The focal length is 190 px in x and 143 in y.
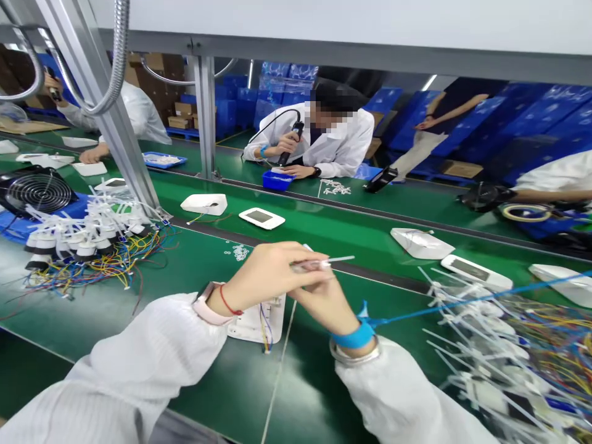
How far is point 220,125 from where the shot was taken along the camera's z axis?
327.4cm

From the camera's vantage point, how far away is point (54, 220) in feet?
0.894

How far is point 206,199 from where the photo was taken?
0.569 meters

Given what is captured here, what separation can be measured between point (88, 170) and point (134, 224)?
537 mm

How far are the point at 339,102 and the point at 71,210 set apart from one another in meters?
0.807

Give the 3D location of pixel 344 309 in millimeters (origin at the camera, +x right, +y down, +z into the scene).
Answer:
(53, 141, 256)

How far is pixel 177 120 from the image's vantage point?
3.116 meters

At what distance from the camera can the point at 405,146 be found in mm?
5069

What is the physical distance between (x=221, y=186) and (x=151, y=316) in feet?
2.461

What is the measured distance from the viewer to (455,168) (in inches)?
185.19

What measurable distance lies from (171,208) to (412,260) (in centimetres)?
75.4

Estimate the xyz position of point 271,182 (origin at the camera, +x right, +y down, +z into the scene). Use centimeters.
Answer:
(-9.9, -19.9, 73.4)

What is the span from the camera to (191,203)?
54.2 cm

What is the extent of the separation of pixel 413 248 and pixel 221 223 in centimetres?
53.9

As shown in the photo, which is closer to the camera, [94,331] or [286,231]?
[94,331]

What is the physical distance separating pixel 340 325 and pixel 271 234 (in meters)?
0.357

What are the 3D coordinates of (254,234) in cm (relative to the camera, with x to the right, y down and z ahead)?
(-12.2, 4.9, 54.5)

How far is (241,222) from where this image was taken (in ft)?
1.829

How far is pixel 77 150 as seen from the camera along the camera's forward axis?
74.6 cm
